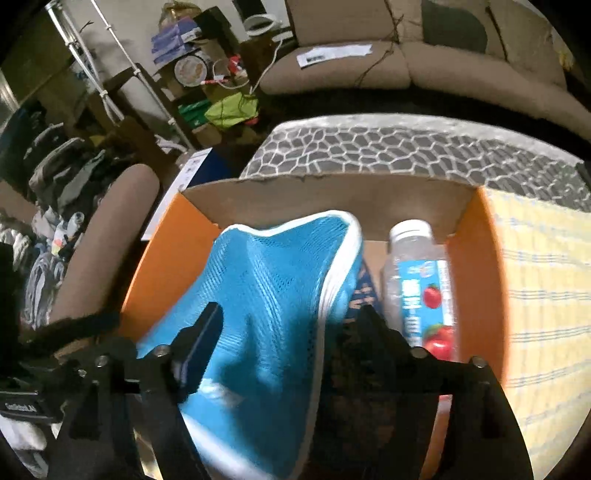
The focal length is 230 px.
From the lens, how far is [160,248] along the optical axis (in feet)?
0.689

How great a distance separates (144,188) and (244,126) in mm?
693

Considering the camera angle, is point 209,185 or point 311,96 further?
point 311,96

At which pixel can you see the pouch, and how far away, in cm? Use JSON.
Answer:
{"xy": [273, 295], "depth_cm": 17.3}

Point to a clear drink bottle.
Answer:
[421, 280]

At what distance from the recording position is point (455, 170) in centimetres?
24.3

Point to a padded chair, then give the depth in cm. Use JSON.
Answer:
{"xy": [110, 229], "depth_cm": 51.8}

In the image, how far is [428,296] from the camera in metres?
0.142

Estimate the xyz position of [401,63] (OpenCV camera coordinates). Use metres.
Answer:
(0.396, -0.647, 0.544)

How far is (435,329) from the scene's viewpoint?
0.422 feet

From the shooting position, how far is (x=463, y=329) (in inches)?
5.13

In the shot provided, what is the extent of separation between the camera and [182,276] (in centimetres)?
23.7

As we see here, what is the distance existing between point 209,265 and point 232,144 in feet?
3.918

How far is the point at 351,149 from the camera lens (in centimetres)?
32.2

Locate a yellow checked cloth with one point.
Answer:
(546, 295)

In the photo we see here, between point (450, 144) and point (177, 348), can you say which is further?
point (450, 144)

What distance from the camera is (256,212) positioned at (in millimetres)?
239

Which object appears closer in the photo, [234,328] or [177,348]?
[177,348]

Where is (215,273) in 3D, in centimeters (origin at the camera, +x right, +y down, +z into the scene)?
(-7.5, 2.8, 21.8)

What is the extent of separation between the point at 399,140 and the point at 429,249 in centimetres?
22.9

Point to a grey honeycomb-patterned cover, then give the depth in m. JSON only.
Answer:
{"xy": [406, 147], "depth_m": 0.292}

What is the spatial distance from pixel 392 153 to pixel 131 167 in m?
0.768
